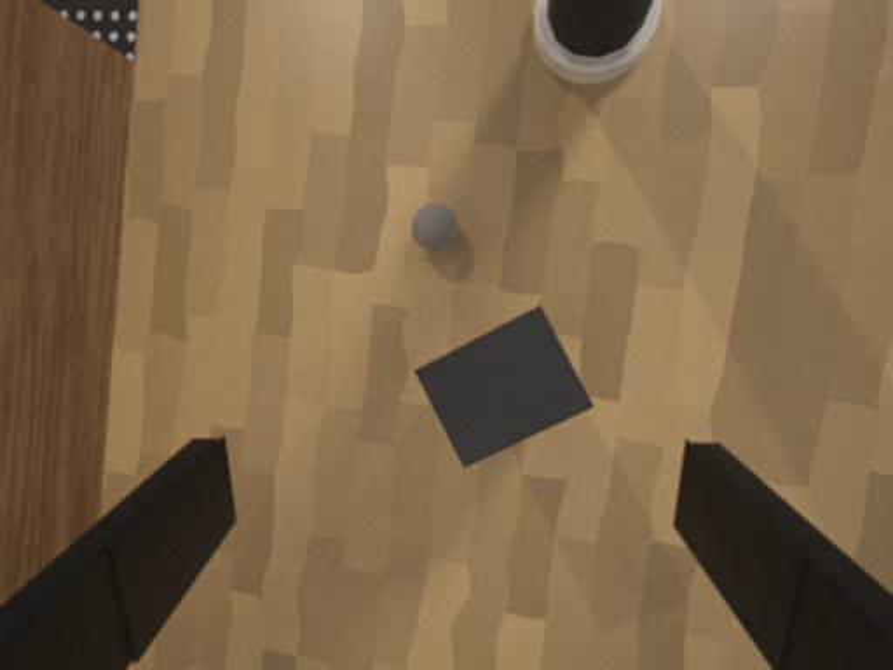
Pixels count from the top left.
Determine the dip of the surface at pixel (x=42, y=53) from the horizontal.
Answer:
about 90 deg
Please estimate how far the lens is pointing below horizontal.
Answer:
about 80 deg
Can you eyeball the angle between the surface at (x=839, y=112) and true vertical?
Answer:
about 90 deg
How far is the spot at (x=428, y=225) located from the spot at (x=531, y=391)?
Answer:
about 7.2 inches
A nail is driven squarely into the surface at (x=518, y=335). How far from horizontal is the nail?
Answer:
about 90 deg
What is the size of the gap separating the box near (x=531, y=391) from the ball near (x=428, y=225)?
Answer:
about 3.0 inches
